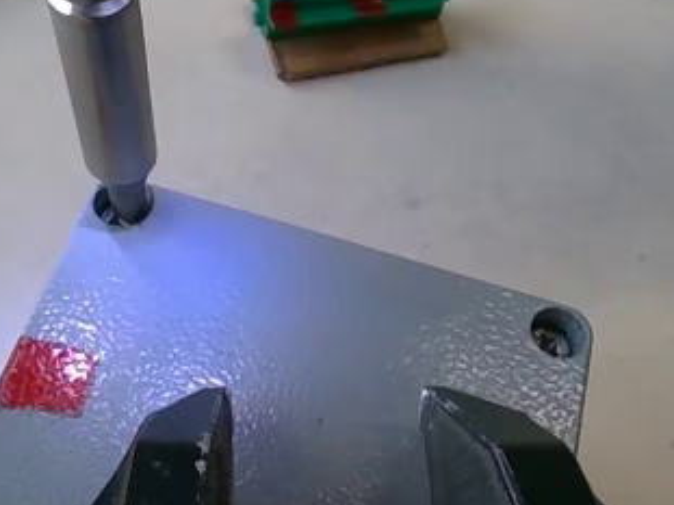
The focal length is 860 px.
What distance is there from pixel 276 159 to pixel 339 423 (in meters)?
0.105

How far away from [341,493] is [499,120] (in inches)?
5.37

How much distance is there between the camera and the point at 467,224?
0.197 metres

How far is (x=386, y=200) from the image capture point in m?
0.198

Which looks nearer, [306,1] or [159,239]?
[159,239]

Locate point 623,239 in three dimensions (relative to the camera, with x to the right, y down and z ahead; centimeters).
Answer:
(6.4, -0.2, 20.2)

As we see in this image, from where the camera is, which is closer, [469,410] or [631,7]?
[469,410]

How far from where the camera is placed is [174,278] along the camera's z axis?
0.113 meters

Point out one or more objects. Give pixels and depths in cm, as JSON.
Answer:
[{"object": "grey lid", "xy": [265, 371], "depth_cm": 10.7}]

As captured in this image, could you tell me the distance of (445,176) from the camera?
8.03 inches

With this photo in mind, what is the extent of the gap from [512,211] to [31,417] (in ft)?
0.430

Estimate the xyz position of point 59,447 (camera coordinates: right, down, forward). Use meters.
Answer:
(-0.033, 0.023, 0.098)

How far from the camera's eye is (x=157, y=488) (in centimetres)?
7.2

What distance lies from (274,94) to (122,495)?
149mm

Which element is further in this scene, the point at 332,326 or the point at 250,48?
the point at 250,48

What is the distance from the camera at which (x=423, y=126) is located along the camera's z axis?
8.32 inches

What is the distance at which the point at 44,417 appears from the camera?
0.100m

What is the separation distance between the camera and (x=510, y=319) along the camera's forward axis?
115mm
